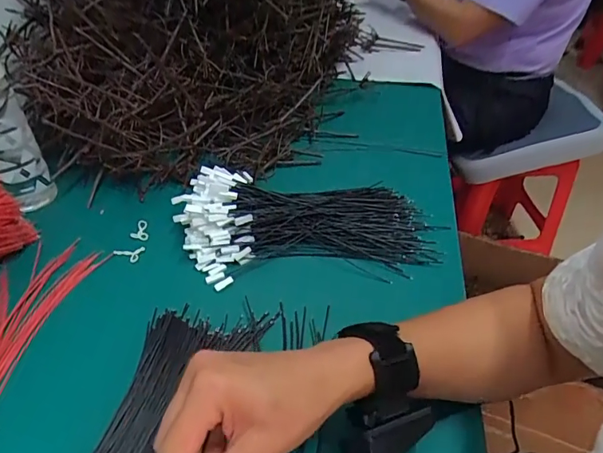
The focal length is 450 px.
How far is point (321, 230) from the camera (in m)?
0.458
